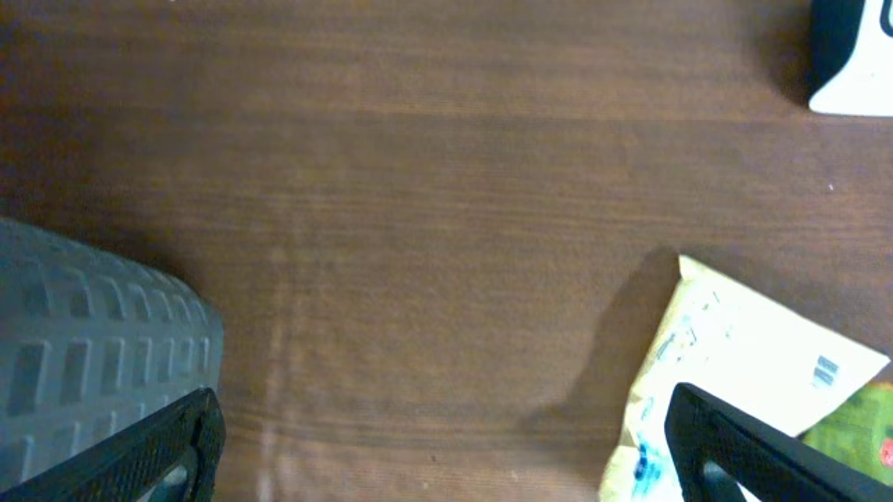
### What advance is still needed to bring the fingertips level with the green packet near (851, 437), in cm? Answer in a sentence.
Projected onto the approach axis, the distance from the fingertips to the green packet near (851, 437) comes to 13.5 cm.

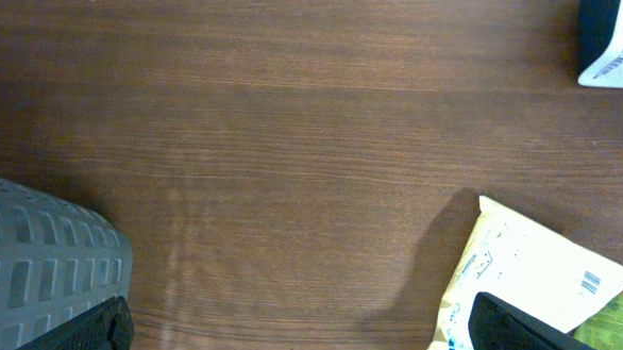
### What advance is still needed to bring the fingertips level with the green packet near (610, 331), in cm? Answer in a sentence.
Projected onto the approach axis, the distance from the fingertips to the green packet near (610, 331) comes to 13.6 cm.

